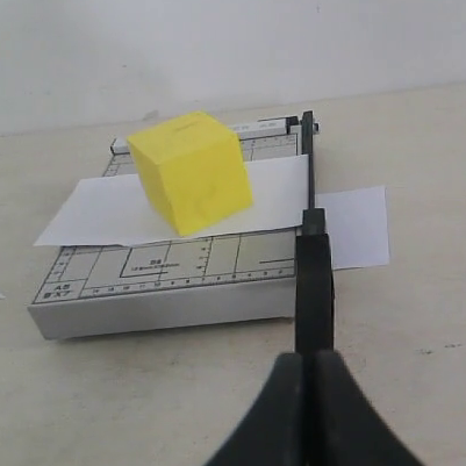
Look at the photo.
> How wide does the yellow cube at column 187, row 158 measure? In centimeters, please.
Something like 7.9 centimeters.
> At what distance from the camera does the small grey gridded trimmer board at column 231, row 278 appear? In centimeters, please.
Its depth is about 36.8 centimeters.
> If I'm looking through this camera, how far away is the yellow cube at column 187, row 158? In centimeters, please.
The camera is 38.4 centimeters from the yellow cube at column 187, row 158.
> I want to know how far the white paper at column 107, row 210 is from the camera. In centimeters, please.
The camera is 45.1 centimeters from the white paper at column 107, row 210.
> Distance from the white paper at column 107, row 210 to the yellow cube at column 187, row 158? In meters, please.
It comes to 0.107 meters.
